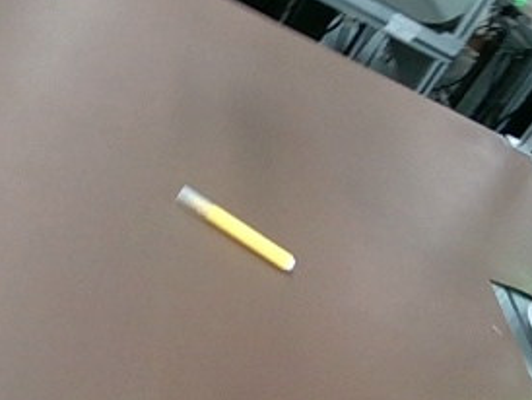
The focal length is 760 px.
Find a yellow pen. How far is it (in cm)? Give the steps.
Location: (224, 220)
Edge pixels: (181, 193), (292, 267)
Apparent size = √((292 - 181)² + (267 - 193)²) = 133 px
True size ≈ 13.5 cm
Depth = focal length · true size / apparent size = 760 · 13.5 / 133 = 77.1 cm
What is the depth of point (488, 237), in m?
1.03
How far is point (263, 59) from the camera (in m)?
1.22
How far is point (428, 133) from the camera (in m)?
1.27
